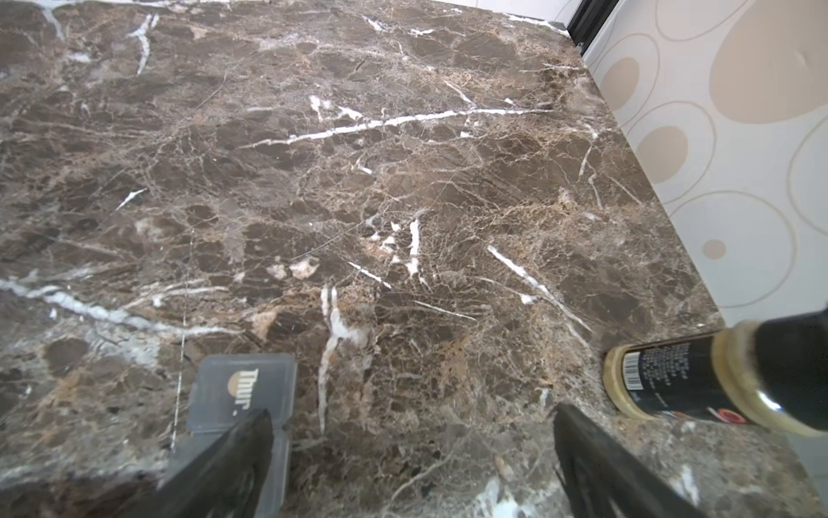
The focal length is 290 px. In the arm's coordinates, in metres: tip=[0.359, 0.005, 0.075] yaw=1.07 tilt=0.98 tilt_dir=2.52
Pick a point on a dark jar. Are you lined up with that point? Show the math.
Dark jar: pixel (690, 381)
Spot straight below the gripper: (392, 425)
Offset right in the image: about 0.131 m
Offset up in the image: about 0.017 m
Image right, in the arm's axes = (cos(yaw), sin(yaw)) = (cos(1.07), sin(1.07)) = (0.480, 0.877)
Image up, in the arm's axes = (-sin(yaw), cos(yaw)) = (-0.877, 0.480)
Move = offset right * image right + offset up * image up = 0.131 * (0.480, 0.877) + 0.017 * (-0.877, 0.480) = (0.048, 0.123) m
Target = tip + move = (0.359, 0.005) + (0.048, 0.123) = (0.407, 0.128) m
Distance to move = sqrt(0.048^2 + 0.123^2) = 0.132 m
Lined up (within 0.02 m)? 0.132 >= 0.02, so no
